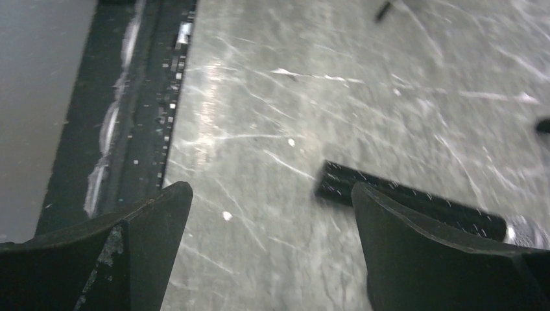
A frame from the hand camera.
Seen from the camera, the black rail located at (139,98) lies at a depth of 32.1 centimeters.
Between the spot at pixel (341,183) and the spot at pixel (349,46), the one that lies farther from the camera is the spot at pixel (349,46).
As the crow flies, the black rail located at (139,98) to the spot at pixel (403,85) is 31.2 centimeters.
